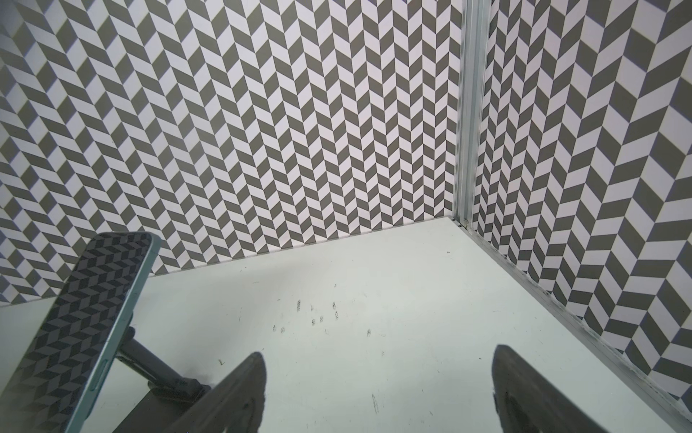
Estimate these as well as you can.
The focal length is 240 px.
For alignment with the blue-edged phone, would you move the gripper left or right? Reply in plain English. Answer: Should be left.
